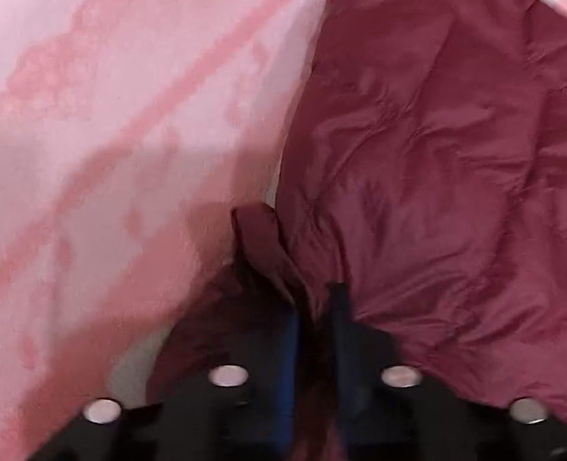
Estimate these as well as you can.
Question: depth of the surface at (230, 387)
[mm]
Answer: The depth is 77 millimeters.

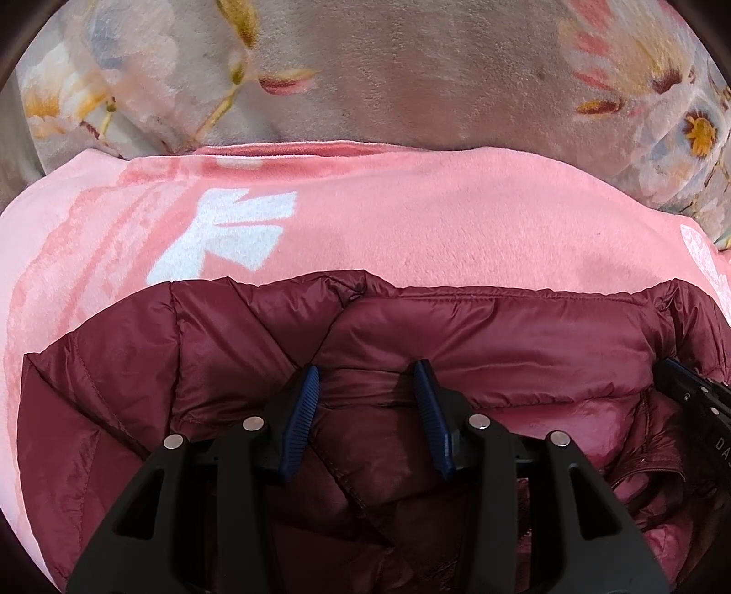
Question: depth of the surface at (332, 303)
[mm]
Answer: The depth is 117 millimeters.

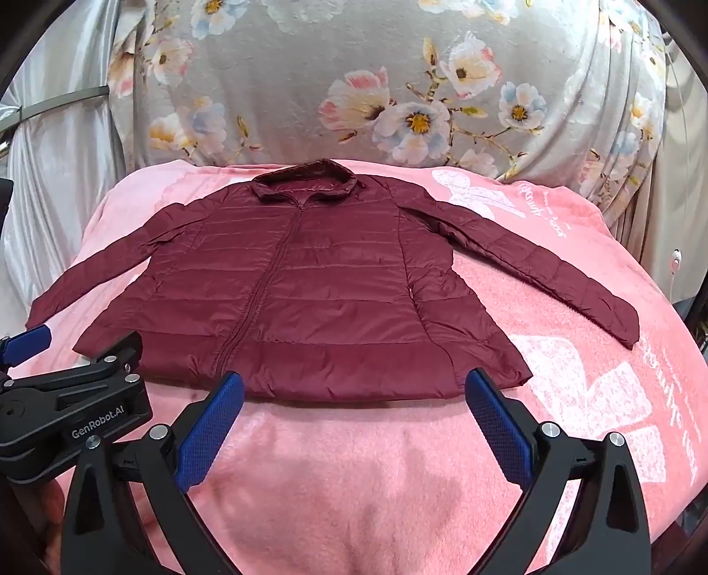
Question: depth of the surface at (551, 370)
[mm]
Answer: The depth is 233 millimeters.

